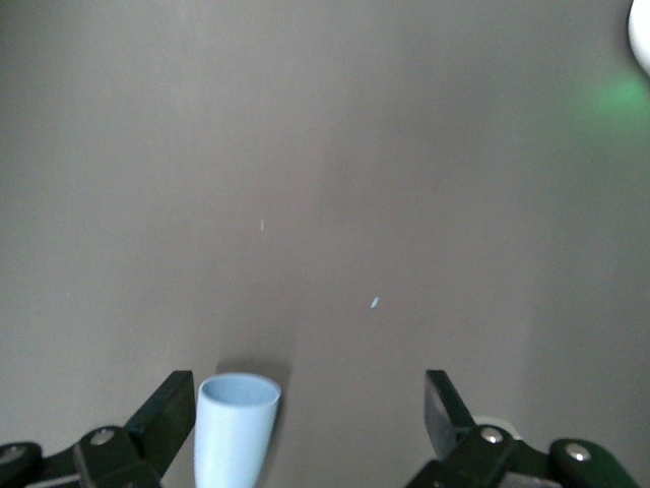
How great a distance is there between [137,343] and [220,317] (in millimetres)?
90

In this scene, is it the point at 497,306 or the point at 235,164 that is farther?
the point at 497,306

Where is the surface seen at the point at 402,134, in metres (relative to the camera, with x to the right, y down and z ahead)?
(0.092, -0.136, 0.482)

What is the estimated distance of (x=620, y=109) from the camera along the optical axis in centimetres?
54.3

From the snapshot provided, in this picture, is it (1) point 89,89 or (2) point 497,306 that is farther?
(2) point 497,306

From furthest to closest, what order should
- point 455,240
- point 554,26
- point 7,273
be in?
point 554,26 > point 455,240 > point 7,273

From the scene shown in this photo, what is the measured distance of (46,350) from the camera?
40.1 cm

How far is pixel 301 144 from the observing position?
458 mm

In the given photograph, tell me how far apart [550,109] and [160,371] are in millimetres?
584

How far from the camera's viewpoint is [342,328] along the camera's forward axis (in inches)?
18.10

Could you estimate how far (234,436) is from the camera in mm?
375

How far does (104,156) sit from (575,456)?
465 millimetres

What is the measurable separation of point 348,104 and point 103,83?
0.894 ft

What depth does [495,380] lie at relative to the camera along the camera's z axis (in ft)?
1.616

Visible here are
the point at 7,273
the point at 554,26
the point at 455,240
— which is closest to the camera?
the point at 7,273

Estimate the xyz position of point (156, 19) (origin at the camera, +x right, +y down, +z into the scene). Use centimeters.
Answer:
(-19.0, -25.1, 43.2)

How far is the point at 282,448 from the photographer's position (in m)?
0.442

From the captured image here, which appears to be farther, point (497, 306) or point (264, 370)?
point (497, 306)

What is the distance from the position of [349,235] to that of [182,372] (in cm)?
33.3

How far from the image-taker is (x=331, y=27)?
1.542 feet

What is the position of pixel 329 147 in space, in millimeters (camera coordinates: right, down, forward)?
(2, -115, 464)

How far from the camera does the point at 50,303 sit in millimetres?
403

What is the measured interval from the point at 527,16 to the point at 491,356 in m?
0.451
